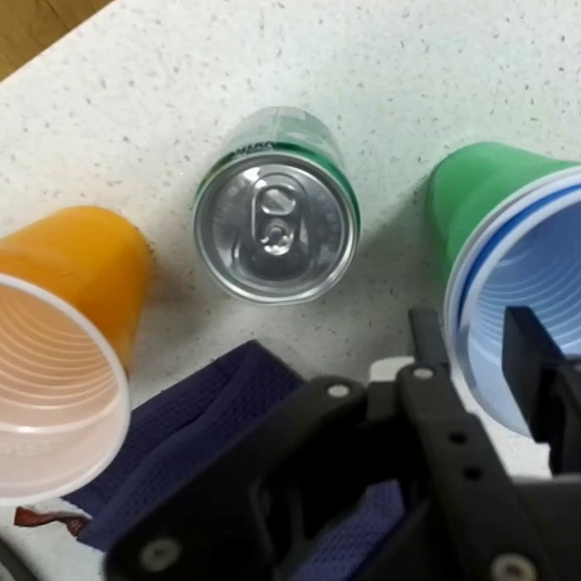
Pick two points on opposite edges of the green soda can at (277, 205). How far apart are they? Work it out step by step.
Physical span ~ 5.2 cm
Edge pixels: (195, 205), (357, 205)
Apparent span = 357 - 195 = 162 px
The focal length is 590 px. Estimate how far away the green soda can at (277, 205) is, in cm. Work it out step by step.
Distance = focal length * physical span / apparent span = 590 * 5.2 / 162 = 18.9 cm
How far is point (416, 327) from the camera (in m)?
0.156
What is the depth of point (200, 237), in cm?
19.3
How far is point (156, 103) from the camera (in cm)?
26.7
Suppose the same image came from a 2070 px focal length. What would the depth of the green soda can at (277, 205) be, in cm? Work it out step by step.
Distance = focal length * physical span / apparent span = 2070 * 5.2 / 162 = 66.4 cm
